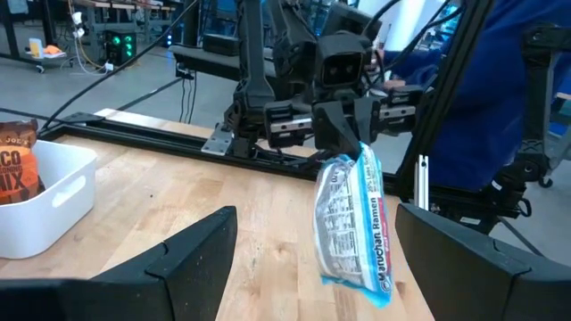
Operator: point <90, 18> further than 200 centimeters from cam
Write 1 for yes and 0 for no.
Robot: 1
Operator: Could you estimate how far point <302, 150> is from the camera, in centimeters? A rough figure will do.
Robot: 71 centimeters
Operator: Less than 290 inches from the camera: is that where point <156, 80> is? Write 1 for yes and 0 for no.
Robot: 1
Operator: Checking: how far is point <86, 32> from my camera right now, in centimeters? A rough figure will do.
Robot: 376 centimeters
